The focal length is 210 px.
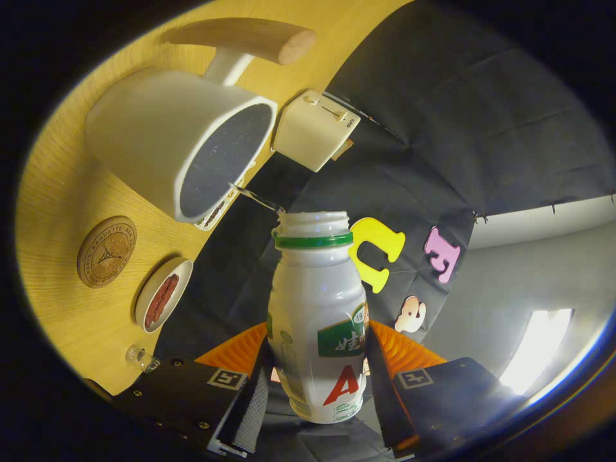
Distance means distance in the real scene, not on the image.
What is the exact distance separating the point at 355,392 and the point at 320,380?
1.21 inches

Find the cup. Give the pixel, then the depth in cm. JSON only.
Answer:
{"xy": [181, 141], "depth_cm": 5.0}

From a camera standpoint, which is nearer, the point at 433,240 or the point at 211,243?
the point at 211,243

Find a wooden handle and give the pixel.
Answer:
(248,38)

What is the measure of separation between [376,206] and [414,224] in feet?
0.987

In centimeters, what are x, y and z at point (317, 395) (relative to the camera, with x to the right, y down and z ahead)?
(0.3, 11.2, 8.8)

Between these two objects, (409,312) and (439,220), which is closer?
(409,312)

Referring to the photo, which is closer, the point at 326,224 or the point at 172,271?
the point at 326,224

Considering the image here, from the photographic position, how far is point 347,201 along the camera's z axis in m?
0.958

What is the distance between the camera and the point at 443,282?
1158mm

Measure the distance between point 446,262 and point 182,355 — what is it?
5.346 ft

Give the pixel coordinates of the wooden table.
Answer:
(56,192)

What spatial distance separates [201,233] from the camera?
46.7 cm

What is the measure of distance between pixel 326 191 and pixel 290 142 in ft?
1.417

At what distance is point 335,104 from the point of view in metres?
0.423

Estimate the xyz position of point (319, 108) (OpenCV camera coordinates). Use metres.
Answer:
(0.019, -0.321, 0.405)

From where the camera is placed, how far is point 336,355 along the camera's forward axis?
89 mm

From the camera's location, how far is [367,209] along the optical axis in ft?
3.258

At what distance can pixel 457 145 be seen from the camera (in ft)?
2.806

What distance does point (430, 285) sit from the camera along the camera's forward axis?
110.5 centimetres
